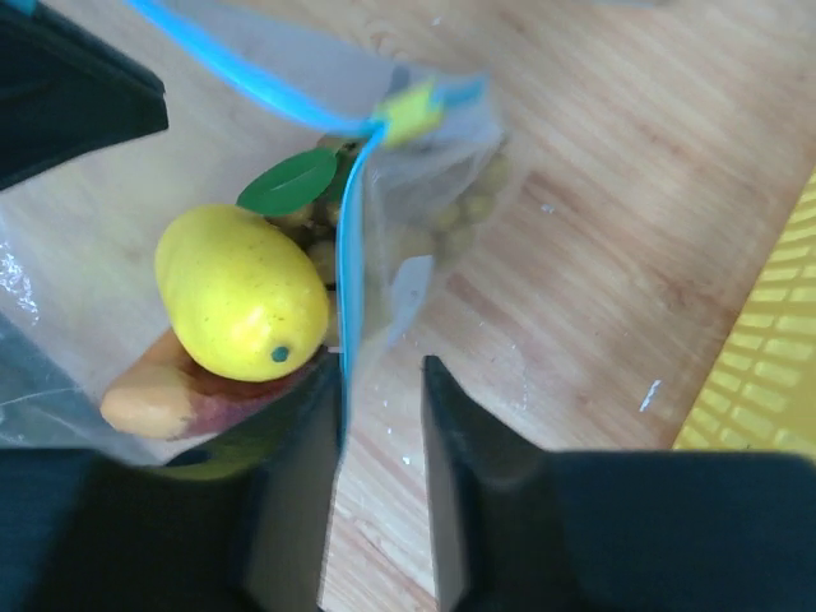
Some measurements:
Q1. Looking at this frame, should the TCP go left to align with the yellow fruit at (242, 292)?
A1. Yep

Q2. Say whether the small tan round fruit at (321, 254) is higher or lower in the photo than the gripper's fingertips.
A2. In the photo, the small tan round fruit at (321, 254) appears higher than the gripper's fingertips.

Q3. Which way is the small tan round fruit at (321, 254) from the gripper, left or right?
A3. I'd say left.

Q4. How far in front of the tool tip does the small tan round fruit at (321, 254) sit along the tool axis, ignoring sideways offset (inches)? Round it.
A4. Looks like 3 in.

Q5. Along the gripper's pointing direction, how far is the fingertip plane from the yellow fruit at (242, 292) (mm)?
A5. Estimated 39 mm.

